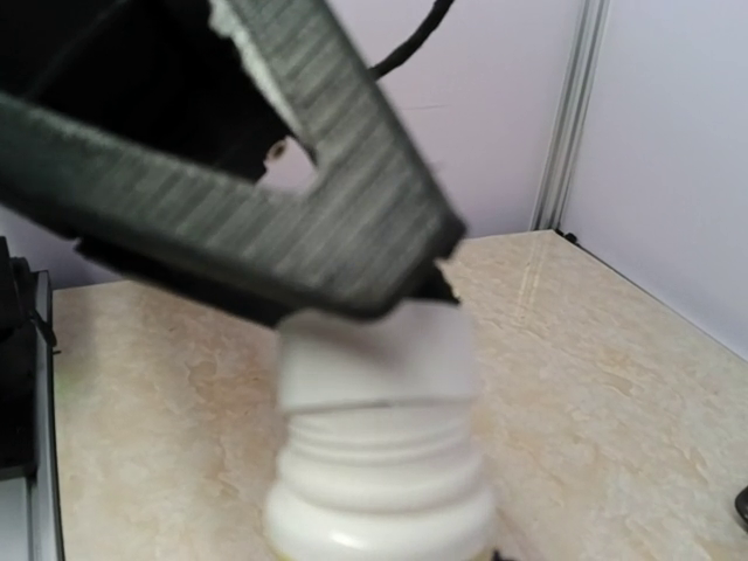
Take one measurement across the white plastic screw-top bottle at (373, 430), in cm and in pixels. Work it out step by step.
Real size ~ 2.4 cm
Endpoints: (288, 430), (471, 430)
Size in pixels = 471 - 288 = 183 px
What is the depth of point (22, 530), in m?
0.348
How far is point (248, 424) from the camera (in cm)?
47.1
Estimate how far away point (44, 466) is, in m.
0.399
